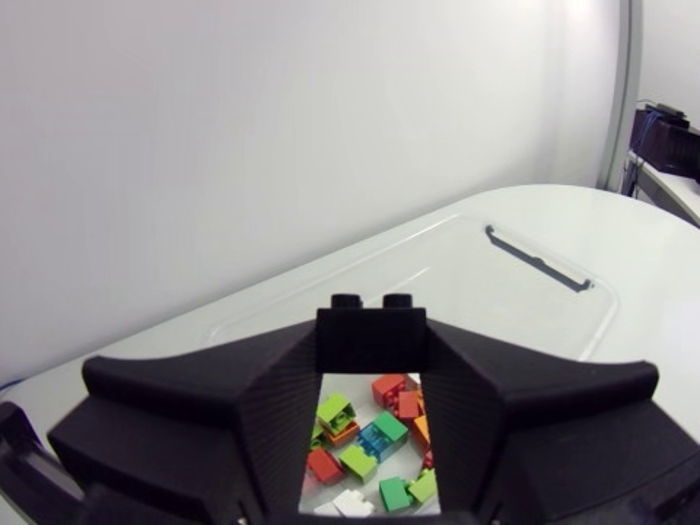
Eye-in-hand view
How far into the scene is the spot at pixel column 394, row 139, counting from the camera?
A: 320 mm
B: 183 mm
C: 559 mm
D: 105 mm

C

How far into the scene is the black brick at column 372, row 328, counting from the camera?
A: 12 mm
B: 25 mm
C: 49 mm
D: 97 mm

D

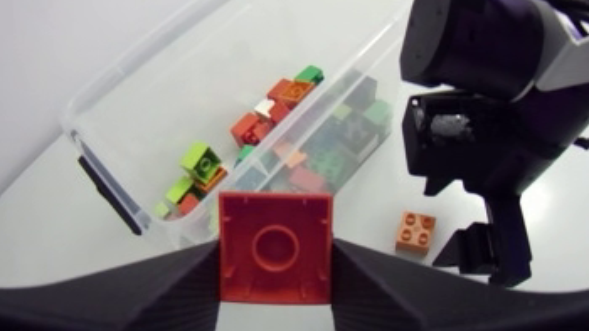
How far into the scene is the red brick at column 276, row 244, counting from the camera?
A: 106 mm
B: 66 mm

A

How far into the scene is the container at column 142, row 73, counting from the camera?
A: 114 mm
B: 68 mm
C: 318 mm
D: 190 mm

C

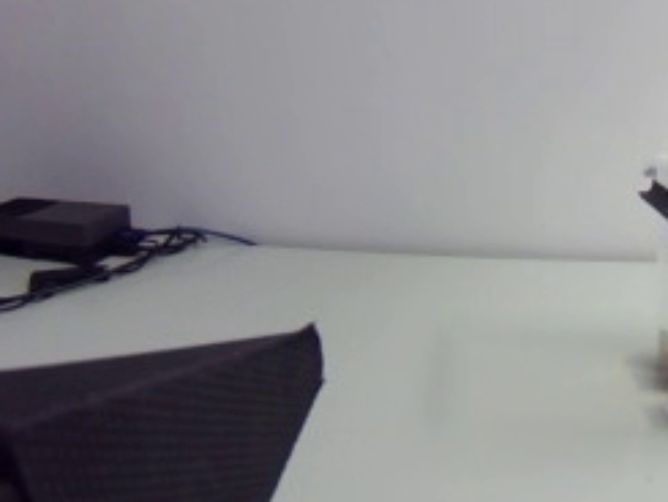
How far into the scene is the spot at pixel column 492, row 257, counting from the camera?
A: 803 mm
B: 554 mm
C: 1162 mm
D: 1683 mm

A

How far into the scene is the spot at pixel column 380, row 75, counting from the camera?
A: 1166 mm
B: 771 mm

B

